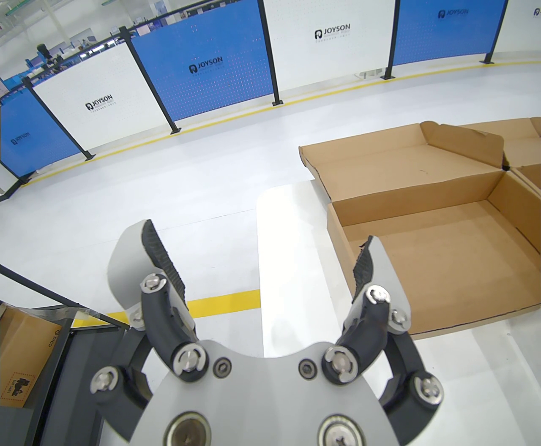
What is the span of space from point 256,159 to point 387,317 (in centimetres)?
198.4

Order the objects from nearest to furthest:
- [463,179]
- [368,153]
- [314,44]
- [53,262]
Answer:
1. [463,179]
2. [368,153]
3. [53,262]
4. [314,44]

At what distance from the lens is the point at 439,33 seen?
2.114 m

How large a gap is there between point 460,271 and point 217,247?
119.8 cm

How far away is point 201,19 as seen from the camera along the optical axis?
6.666ft

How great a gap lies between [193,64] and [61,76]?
1.657m

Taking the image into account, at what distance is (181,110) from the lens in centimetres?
273.5

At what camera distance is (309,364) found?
62 millimetres

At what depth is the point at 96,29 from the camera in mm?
2303

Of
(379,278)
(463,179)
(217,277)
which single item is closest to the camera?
(379,278)

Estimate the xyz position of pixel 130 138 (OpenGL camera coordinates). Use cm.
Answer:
(-195.2, 131.9, -291.7)

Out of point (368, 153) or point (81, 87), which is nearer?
point (368, 153)

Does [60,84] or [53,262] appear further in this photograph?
[60,84]

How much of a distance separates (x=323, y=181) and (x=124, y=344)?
401mm

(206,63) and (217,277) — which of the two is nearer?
(217,277)

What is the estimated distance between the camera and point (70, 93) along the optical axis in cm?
237.0

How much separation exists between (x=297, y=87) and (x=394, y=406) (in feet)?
10.305

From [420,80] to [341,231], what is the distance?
10.562ft

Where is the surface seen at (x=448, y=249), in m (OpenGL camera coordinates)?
(0.300, -0.036, -0.311)

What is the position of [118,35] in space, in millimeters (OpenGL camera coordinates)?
(-1664, 2223, -2129)

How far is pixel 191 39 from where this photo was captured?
7.116 feet

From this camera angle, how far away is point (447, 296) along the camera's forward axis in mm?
266

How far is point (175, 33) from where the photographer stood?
2.125 metres
